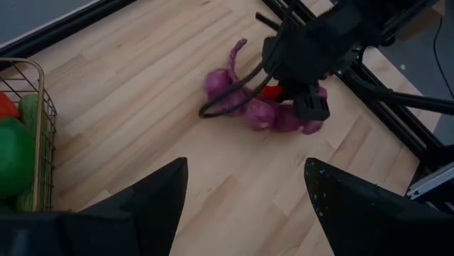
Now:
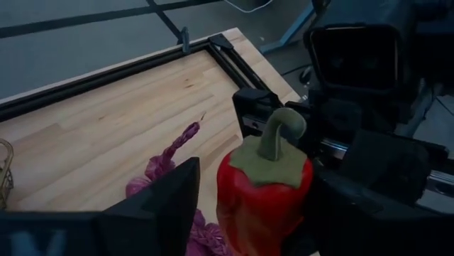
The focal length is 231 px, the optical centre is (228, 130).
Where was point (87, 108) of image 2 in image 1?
[105, 36]
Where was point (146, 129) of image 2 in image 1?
[167, 53]
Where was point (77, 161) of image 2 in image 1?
[106, 88]
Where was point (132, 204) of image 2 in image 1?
on the gripper
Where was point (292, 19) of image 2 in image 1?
out of view
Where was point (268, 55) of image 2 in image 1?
out of view
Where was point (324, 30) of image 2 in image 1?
moved
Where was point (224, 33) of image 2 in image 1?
out of view
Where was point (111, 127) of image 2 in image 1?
[131, 54]
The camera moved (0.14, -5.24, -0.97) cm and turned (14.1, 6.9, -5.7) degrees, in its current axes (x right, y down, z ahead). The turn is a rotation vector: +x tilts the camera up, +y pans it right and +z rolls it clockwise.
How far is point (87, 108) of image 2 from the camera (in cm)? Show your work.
Same point in image 1: (105, 36)
Lens distortion: small
With the camera's turn undone = (105, 36) rotated by (-14.1, -6.9, 5.7) degrees = (85, 80)
Disparity in y = 80 − 108 = -28 px
Pixels from centre = 80 − 130 = -50 px
Depth = (focal length × move down − pixels from centre × move ahead) / disparity = (231 × (-5.24) − (-50) × (-0.97)) / (-28) = (-1210.44 − 48.5) / (-28) = -1258.94 / (-28) = 45.0 cm
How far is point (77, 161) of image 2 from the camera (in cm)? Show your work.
Same point in image 1: (106, 88)
Lens distortion: small
With the camera's turn undone = (106, 88) rotated by (-14.1, -6.9, 5.7) degrees = (73, 130)
Disparity in y = 130 − 161 = -31 px
Pixels from centre = 130 − 130 = 0 px
Depth = (focal length × move down − pixels from centre × move ahead) / disparity = (231 × (-5.24) − 0 × (-0.97)) / (-31) = (-1210.44 − 0) / (-31) = -1210.44 / (-31) = 39.0 cm
